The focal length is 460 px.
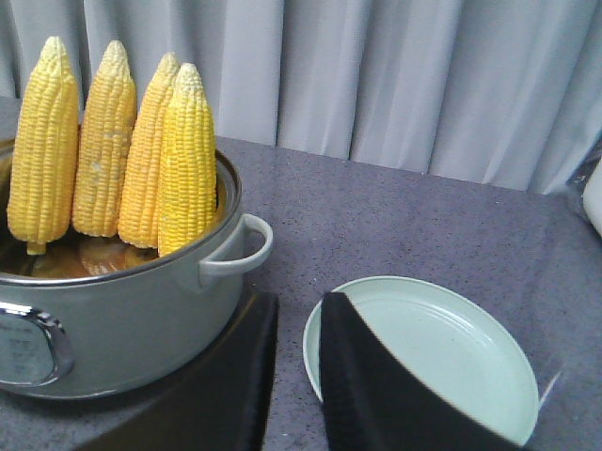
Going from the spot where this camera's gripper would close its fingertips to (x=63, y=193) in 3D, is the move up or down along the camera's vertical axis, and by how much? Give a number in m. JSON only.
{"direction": "up", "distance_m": 0.047}

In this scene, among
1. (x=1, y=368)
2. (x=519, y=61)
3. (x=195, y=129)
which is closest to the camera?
(x=1, y=368)

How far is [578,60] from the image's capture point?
2.075 feet

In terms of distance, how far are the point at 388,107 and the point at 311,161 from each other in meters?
0.15

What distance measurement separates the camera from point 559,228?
660mm

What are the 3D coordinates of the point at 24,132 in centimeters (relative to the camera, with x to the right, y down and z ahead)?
(-23.3, -6.7, 39.7)

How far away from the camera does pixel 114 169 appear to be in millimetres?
428

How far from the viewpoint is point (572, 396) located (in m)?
0.42

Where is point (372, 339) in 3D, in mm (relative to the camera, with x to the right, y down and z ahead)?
(14, 25, 92)

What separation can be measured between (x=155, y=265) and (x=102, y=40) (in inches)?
22.27

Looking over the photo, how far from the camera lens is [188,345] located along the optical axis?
0.36 meters

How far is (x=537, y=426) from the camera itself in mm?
394

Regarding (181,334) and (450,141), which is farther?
(450,141)

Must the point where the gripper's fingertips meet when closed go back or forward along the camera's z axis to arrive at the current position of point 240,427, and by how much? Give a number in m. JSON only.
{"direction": "back", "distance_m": 0.058}

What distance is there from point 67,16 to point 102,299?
62.9cm

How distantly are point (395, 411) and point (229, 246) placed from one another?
0.30m

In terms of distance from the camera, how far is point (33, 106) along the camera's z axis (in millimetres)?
396

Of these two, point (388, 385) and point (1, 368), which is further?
point (1, 368)

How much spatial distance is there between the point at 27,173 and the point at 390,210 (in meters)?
0.44

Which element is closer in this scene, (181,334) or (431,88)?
(181,334)

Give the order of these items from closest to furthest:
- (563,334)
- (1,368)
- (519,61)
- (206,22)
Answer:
(1,368) → (563,334) → (519,61) → (206,22)

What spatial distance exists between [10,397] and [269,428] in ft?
0.66

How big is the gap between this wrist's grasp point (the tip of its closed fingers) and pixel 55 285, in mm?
224

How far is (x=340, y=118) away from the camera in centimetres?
73.2

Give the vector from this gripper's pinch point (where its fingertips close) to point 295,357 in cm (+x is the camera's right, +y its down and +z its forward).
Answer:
(-0.5, 10.3, 30.5)

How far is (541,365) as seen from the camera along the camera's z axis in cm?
44.9

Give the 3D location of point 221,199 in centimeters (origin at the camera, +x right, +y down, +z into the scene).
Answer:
(-6.9, -1.0, 40.3)
